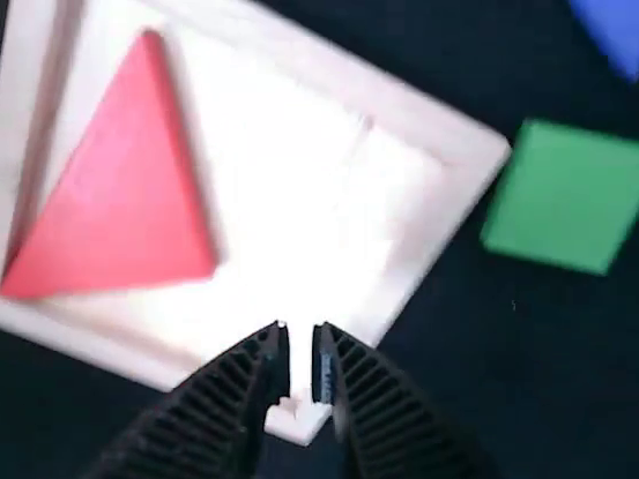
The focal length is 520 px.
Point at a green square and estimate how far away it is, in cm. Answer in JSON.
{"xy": [572, 196], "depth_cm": 14.1}
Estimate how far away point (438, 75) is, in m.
0.136
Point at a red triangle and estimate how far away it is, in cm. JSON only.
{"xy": [123, 196], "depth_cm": 15.1}
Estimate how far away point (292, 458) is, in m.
0.202
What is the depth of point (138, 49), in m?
0.132
